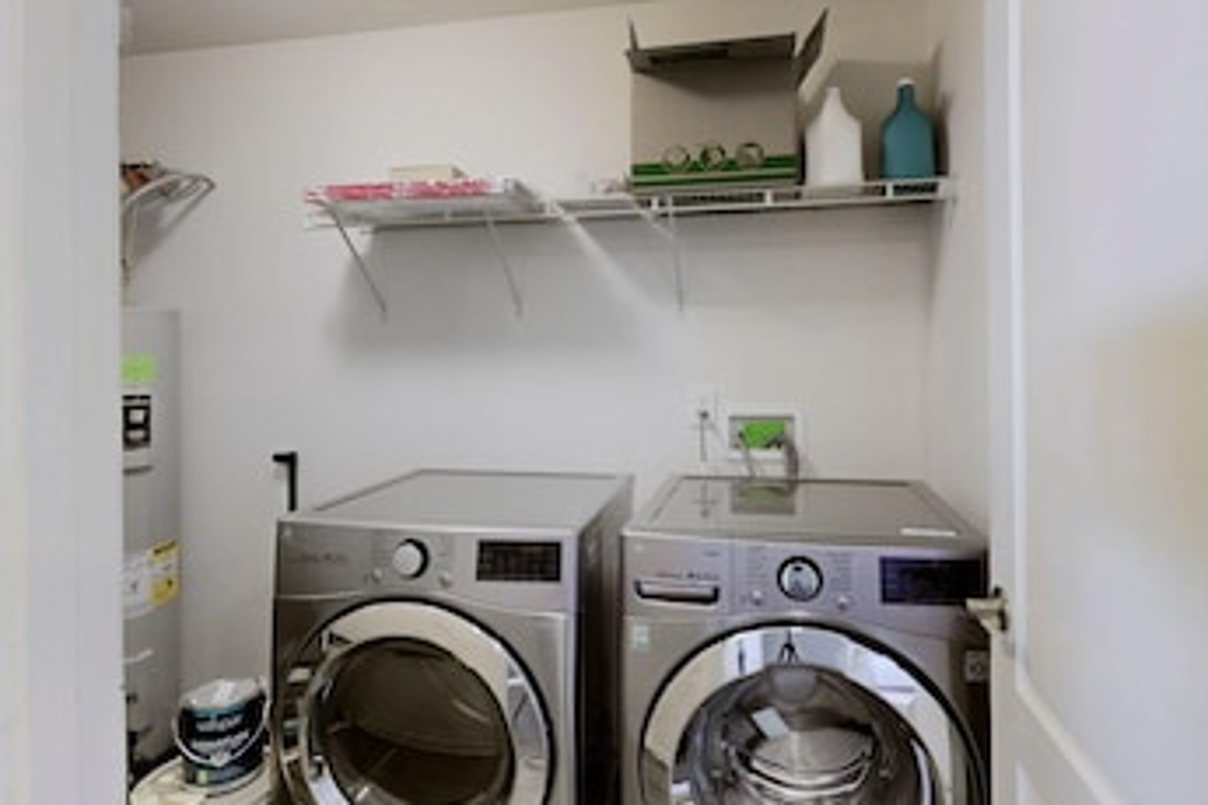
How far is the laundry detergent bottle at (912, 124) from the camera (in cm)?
164.2
